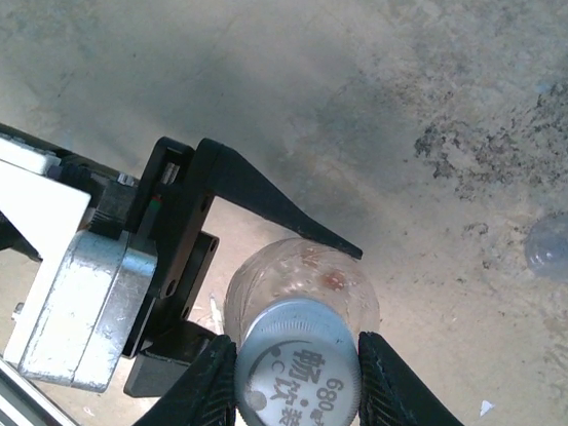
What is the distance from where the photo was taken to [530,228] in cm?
34.5

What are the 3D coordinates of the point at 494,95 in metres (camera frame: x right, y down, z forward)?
(0.191, -0.106, 0.360)

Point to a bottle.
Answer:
(302, 271)

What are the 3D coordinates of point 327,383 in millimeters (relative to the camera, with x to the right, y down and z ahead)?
(10, 38, 89)

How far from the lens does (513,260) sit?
34.3 cm

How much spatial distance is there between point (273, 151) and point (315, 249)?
0.674 feet

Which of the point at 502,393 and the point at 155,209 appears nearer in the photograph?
the point at 155,209

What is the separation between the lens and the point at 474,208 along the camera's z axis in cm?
35.1

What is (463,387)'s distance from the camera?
1.099ft

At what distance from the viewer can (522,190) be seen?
34.9 centimetres

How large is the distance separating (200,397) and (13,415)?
0.408 meters

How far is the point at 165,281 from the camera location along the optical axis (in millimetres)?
185

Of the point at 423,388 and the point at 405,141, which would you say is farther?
the point at 405,141

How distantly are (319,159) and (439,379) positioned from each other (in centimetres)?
21.7

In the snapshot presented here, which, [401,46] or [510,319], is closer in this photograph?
[510,319]

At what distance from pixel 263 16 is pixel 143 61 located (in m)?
0.123

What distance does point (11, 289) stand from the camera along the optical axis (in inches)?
14.73

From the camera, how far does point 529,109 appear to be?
0.356m
